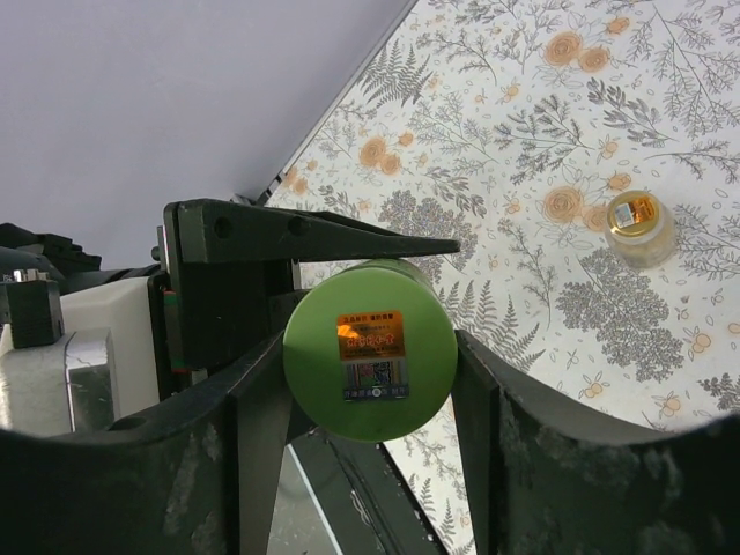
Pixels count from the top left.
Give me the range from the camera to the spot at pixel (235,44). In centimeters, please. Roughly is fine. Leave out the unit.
63
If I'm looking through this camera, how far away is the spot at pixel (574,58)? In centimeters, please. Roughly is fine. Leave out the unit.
49
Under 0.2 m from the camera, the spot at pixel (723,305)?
No
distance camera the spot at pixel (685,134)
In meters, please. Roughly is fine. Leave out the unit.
0.42
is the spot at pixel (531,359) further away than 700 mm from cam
No
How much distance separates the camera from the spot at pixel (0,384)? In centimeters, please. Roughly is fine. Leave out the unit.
10
